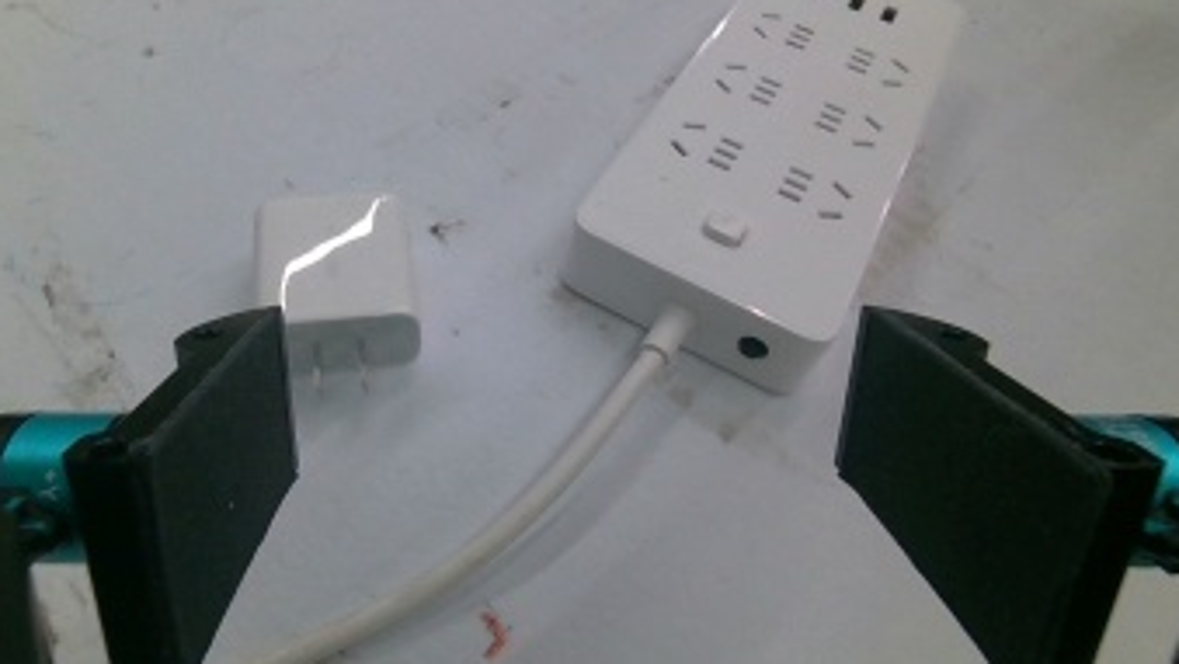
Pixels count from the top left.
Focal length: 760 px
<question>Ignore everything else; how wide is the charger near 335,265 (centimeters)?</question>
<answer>That'd be about 4.3 cm.</answer>
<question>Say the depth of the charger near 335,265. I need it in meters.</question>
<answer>Somewhere near 0.220 m.</answer>
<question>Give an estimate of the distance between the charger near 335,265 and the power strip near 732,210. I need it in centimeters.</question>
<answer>I get 12.6 cm.</answer>
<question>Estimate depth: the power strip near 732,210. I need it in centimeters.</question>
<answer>24.1 cm or so.</answer>
